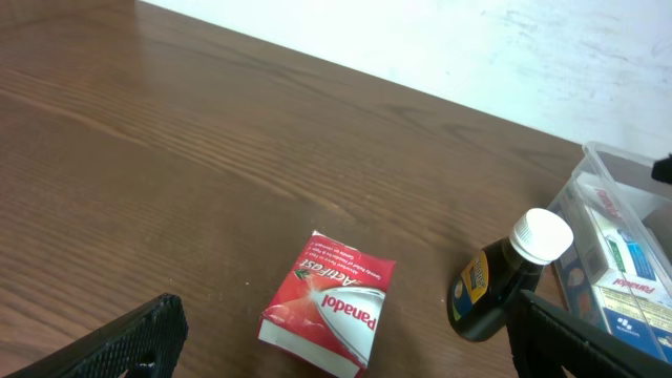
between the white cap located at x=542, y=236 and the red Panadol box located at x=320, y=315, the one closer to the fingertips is the red Panadol box.
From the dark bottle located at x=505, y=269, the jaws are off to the left as seen in the photo.
